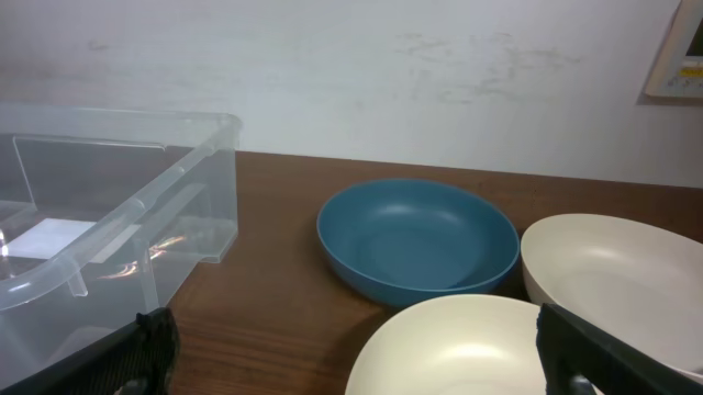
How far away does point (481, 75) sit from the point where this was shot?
Looks like 52.7 cm.

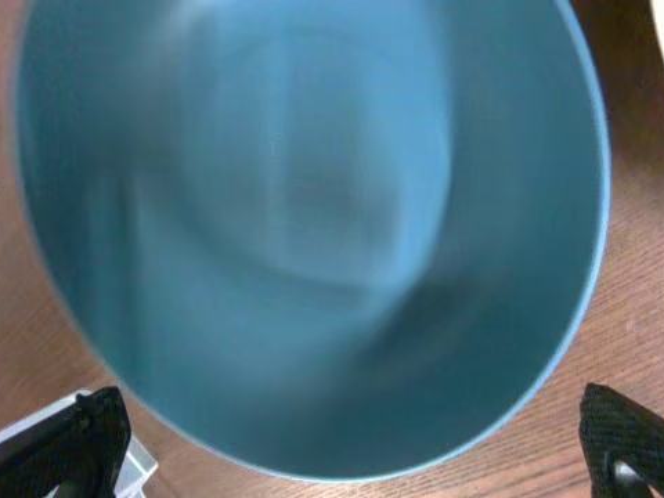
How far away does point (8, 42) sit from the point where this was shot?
Looks like 22.0 cm.

